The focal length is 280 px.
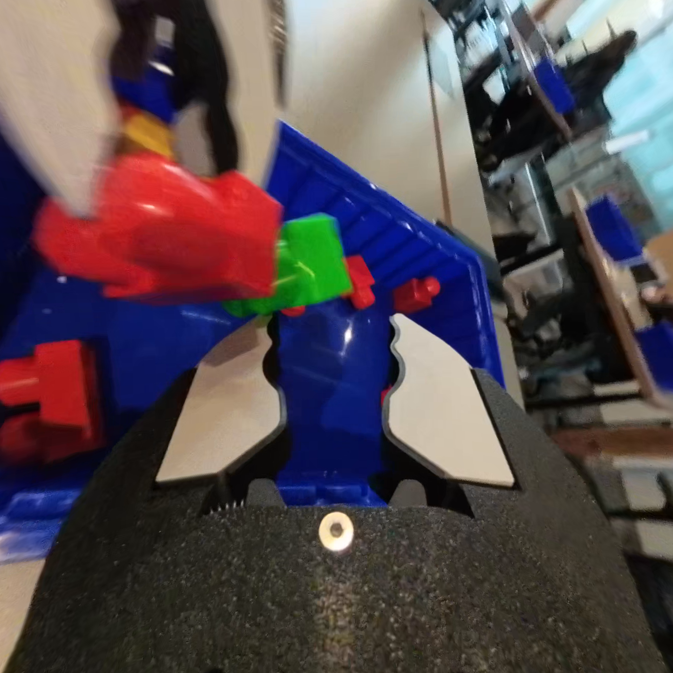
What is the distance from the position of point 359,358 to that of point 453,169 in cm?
57.2

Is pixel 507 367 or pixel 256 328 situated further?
pixel 507 367

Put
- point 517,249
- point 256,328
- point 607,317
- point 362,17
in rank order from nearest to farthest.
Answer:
1. point 256,328
2. point 362,17
3. point 607,317
4. point 517,249

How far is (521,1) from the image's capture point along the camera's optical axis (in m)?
2.399

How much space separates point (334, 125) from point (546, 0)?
5083mm

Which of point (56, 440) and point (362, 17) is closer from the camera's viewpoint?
point (56, 440)

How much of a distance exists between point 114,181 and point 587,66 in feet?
12.438

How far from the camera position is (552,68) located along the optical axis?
6.831ft

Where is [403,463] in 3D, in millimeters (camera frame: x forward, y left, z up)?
(70, -17, -31)

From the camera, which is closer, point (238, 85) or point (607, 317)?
point (238, 85)

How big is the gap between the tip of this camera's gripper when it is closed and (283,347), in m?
0.141

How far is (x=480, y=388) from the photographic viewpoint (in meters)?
0.083

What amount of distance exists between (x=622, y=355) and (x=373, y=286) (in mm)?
1506

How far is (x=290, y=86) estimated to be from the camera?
1.310 ft

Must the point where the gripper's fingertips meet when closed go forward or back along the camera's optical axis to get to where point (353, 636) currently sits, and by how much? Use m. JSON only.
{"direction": "back", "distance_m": 0.105}

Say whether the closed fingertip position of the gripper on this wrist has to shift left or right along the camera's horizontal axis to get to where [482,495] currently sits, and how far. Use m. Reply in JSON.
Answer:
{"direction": "right", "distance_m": 0.030}

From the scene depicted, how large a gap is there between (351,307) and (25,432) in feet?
0.908

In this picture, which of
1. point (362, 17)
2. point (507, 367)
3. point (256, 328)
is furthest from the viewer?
point (362, 17)

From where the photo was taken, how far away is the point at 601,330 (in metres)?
1.316

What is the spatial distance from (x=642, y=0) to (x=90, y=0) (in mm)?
6824

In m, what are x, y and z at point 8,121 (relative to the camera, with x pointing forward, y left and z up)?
(0.060, 0.070, 0.046)

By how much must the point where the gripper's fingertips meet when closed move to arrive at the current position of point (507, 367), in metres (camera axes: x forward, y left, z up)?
(0.376, -0.315, -0.068)

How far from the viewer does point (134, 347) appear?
0.205 m

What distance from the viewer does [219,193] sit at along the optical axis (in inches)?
3.00

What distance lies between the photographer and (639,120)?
3.414 m

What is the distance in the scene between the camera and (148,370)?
20.6 cm

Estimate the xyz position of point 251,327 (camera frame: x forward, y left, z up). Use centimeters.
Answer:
(11.2, 3.4, 0.4)
